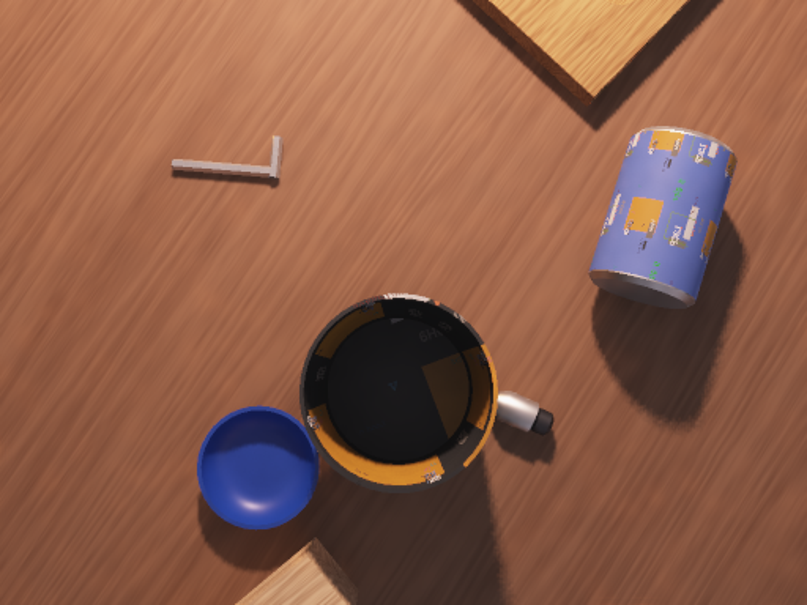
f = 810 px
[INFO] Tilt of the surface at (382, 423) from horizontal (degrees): 0 degrees
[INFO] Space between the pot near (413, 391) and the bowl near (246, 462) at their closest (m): 0.014 m
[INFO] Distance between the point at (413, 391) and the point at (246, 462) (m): 0.130 m
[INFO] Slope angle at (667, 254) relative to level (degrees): 1 degree
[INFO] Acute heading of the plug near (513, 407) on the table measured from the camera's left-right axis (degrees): 24 degrees
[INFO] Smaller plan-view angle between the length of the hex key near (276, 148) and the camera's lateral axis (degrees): 5 degrees
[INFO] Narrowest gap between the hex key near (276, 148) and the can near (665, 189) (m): 0.235 m
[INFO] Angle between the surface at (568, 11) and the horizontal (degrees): 0 degrees
